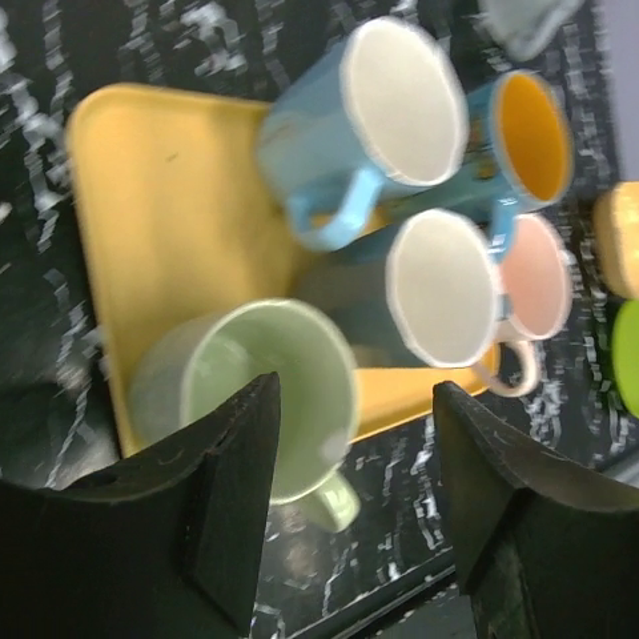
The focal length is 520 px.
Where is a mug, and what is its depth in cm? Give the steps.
Location: (369, 129)
Edges: (317, 64), (403, 195)
Size in the image = √((403 − 317)² + (195 − 64)²) = 157 px
Physical size ≈ 7.6 cm
Depth = focal length × physical size / size in the image = 520 × 7.6 / 157 = 25.2 cm
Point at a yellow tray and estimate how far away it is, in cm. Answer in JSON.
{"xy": [185, 233], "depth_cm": 29.1}
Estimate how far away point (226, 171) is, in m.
0.311
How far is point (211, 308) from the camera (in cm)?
29.7
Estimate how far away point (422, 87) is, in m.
0.269
